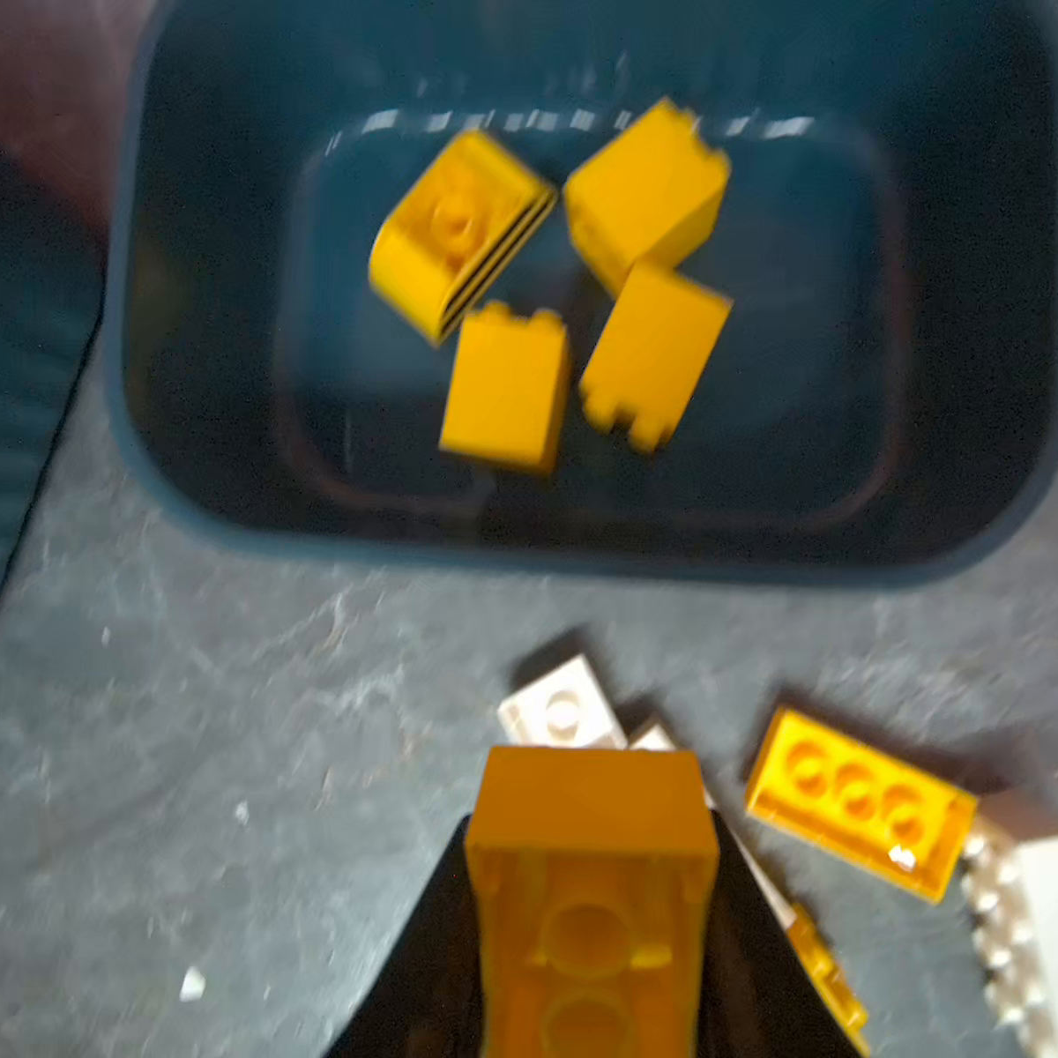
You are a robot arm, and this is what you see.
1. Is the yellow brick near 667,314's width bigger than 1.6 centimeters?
Yep
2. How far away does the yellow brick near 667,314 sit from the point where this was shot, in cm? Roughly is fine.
18 centimeters
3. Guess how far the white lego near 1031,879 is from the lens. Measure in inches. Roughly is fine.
7 inches
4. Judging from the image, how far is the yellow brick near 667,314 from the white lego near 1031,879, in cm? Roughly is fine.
18 centimeters
